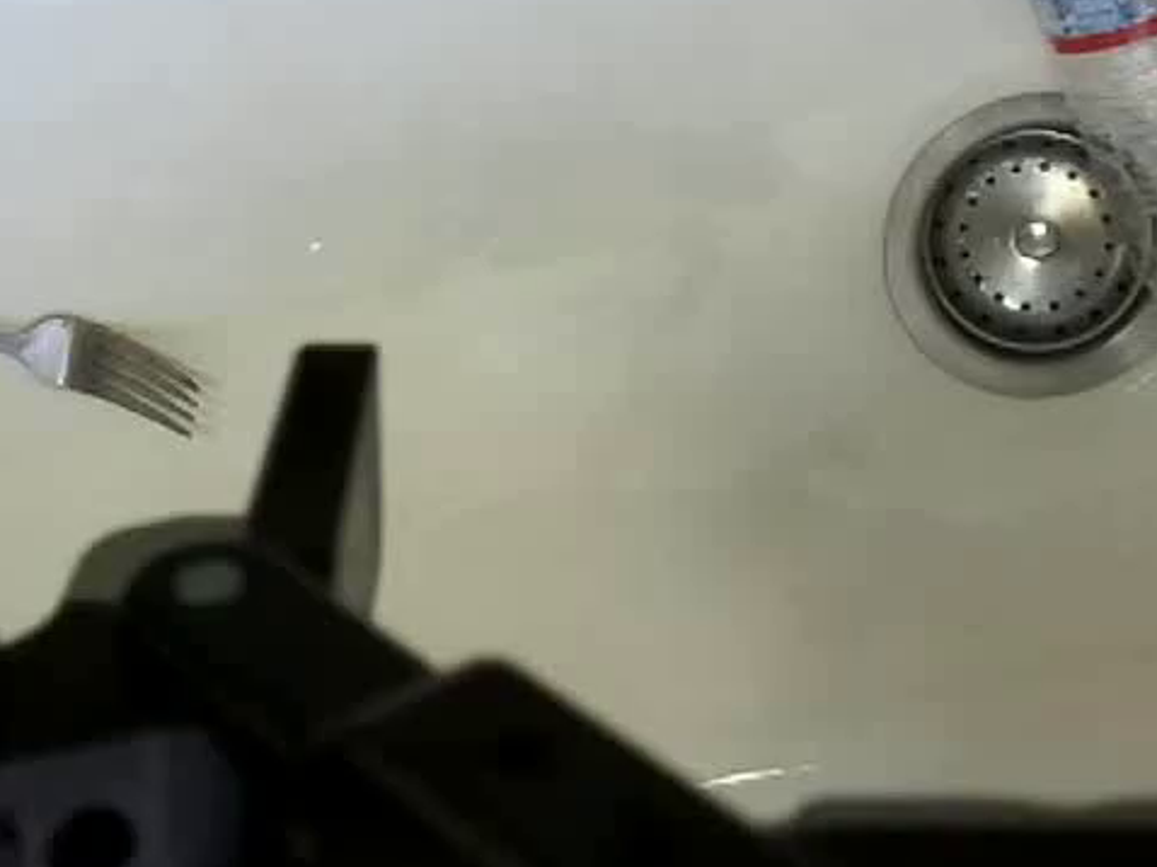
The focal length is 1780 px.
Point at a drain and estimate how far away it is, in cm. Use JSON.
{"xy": [1020, 214], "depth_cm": 63.0}
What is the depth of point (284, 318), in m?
0.653
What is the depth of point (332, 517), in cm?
12.6
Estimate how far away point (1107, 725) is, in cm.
67.4
